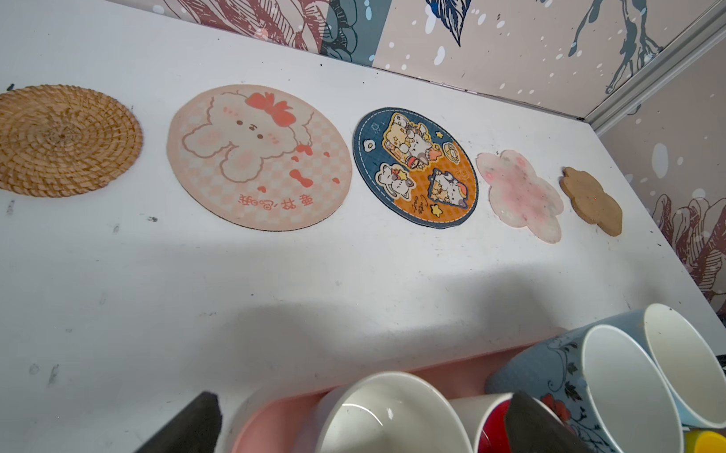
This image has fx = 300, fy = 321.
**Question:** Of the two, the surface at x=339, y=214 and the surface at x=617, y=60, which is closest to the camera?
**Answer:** The surface at x=339, y=214

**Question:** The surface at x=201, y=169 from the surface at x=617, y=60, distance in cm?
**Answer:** 76.8 cm

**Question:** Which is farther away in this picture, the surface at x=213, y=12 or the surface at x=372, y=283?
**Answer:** The surface at x=213, y=12

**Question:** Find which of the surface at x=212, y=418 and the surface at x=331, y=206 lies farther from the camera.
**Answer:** The surface at x=331, y=206

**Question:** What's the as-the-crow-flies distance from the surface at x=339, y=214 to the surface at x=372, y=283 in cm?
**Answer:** 7.5 cm

